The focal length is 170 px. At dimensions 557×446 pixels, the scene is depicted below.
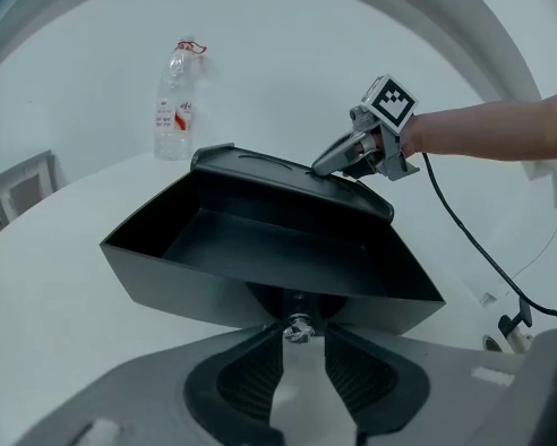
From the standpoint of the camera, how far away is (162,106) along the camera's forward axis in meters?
0.320

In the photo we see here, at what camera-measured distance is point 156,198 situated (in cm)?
11.8

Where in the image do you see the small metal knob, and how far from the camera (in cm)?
(299, 326), 9.9 cm

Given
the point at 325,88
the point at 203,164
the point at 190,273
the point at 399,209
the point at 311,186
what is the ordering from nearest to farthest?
the point at 190,273 < the point at 203,164 < the point at 311,186 < the point at 325,88 < the point at 399,209

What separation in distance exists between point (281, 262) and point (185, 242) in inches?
3.93

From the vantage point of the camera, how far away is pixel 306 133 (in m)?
0.430

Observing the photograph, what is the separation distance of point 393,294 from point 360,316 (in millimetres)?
73

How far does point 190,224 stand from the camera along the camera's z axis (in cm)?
17.8

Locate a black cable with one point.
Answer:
(455, 217)

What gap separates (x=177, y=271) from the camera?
0.101 m

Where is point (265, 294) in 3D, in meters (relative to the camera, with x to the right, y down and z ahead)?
(-0.009, 0.046, 0.103)

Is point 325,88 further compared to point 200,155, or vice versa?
point 325,88

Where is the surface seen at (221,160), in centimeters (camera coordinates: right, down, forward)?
(-6.7, -7.4, 19.5)

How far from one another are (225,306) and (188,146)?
0.463 meters

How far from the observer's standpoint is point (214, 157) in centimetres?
19.6

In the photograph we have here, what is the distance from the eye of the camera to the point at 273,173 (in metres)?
0.199

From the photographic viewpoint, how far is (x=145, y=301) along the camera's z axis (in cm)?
11.3

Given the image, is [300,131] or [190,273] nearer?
[190,273]

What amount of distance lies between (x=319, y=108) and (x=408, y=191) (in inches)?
15.47
